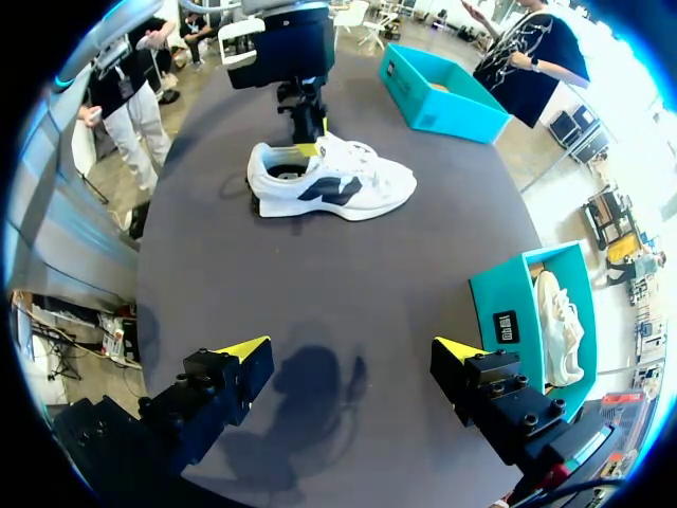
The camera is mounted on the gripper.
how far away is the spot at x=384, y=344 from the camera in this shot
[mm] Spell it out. Three hundred twenty-eight millimetres
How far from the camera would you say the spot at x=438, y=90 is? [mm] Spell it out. Three hundred seventy-nine millimetres
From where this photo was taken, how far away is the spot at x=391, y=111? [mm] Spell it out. Five hundred twenty-one millimetres
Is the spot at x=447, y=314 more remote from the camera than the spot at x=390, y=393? Yes
